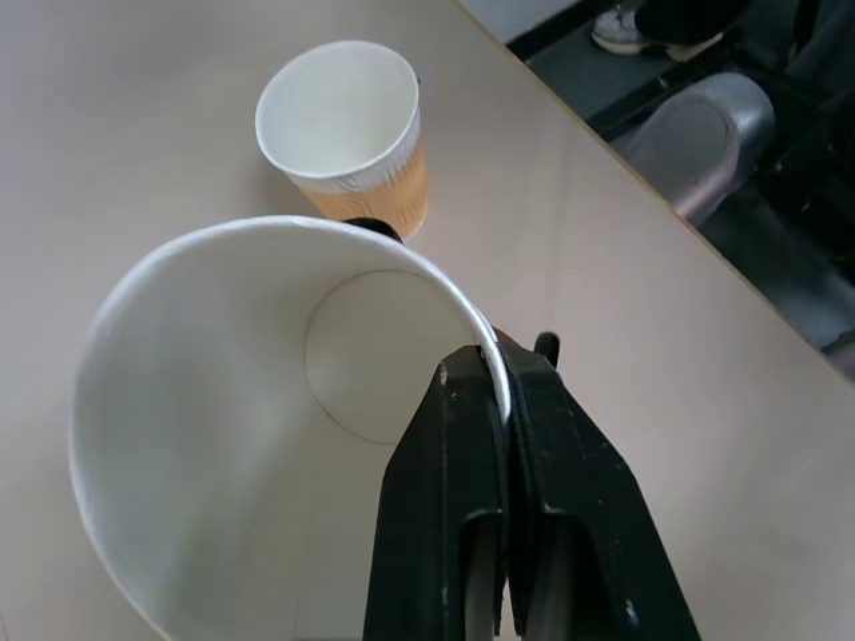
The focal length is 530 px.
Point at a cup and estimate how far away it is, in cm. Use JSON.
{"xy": [337, 114], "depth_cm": 25.1}
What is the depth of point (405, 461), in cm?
6.5
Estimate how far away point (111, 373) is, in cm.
8.8
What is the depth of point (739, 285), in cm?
26.0
